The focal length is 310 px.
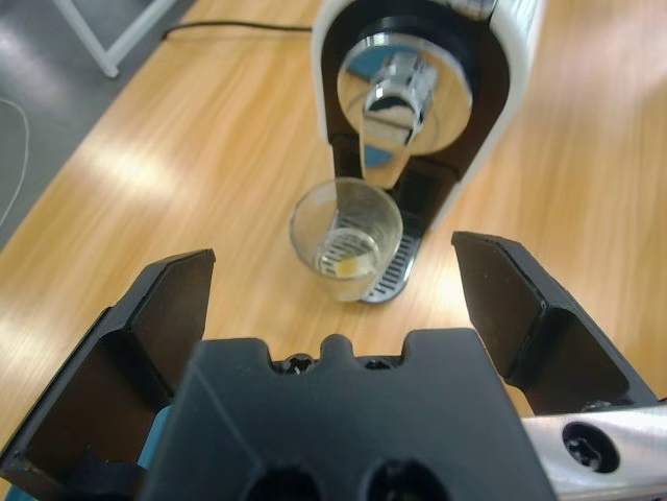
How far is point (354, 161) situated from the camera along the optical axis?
218mm

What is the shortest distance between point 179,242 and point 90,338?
10.53 inches

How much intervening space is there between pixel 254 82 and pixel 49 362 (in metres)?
0.37

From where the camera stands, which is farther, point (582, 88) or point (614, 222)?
point (582, 88)

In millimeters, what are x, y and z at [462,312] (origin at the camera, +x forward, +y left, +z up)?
(283, -112, -38)

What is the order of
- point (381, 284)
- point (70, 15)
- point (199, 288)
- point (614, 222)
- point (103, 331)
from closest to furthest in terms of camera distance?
point (103, 331)
point (199, 288)
point (381, 284)
point (614, 222)
point (70, 15)

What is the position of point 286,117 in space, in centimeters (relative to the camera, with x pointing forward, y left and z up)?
(36.0, 6.3, 17.8)

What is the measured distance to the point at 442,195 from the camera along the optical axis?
0.22m

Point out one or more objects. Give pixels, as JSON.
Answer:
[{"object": "clear glass", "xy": [346, 239]}]

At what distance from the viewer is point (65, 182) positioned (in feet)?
1.11

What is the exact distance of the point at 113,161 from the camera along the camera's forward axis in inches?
13.63

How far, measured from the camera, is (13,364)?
27.7 centimetres

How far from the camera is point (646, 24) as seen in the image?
400 mm

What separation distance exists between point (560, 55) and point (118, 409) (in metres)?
0.54

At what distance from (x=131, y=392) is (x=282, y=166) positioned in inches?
11.70

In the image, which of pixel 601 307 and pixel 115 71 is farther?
pixel 115 71

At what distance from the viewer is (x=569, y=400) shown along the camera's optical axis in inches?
2.93

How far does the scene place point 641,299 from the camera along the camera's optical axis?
281 mm
